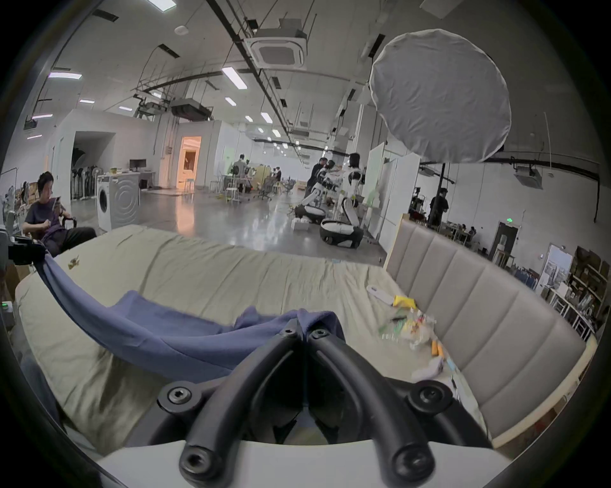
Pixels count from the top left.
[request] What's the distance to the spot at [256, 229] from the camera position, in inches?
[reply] 124.6 in.
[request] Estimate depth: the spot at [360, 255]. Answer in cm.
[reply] 274.6 cm.
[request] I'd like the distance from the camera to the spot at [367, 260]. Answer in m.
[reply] 2.598 m.
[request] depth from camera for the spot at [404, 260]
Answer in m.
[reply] 0.890 m.
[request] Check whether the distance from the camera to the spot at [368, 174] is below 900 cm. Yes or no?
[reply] Yes.
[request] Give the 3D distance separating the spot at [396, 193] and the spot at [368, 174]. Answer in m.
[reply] 1.262 m.
